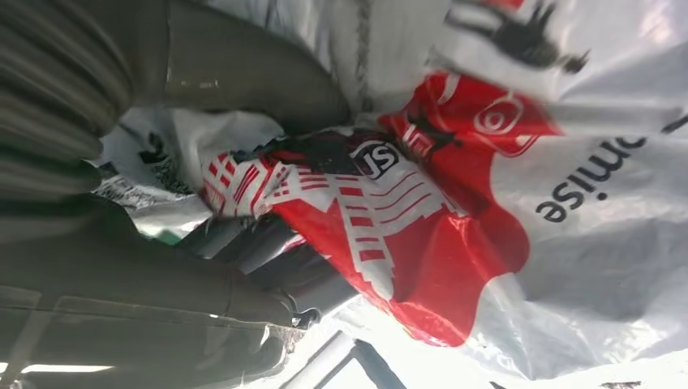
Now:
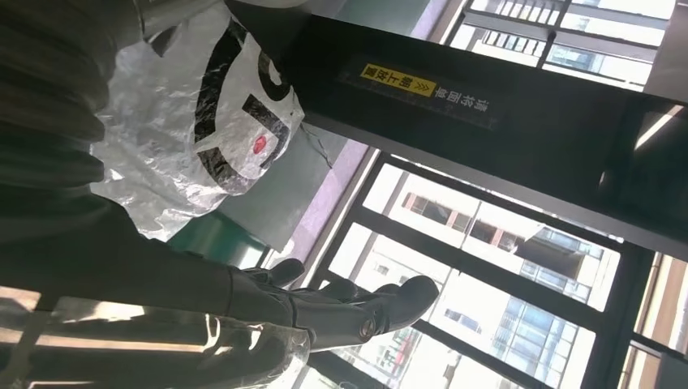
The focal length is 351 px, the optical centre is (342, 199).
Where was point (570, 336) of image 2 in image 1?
out of view
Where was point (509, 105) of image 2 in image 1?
out of view
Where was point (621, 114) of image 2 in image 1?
out of view
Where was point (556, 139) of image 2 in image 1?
out of view
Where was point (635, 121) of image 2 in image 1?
out of view
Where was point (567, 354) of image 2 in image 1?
out of view
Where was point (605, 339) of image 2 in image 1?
out of view
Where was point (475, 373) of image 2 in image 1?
out of view
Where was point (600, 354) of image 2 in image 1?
out of view
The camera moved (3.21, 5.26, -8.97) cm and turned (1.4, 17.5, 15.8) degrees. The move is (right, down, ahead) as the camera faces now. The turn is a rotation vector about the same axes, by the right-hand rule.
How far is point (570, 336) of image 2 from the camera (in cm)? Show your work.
Match in image 1: out of view, so can't triangulate
Depth by eye ≈ 165.3 cm
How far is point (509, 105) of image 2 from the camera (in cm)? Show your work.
Match in image 1: out of view, so can't triangulate
Depth by eye ≈ 34.2 cm
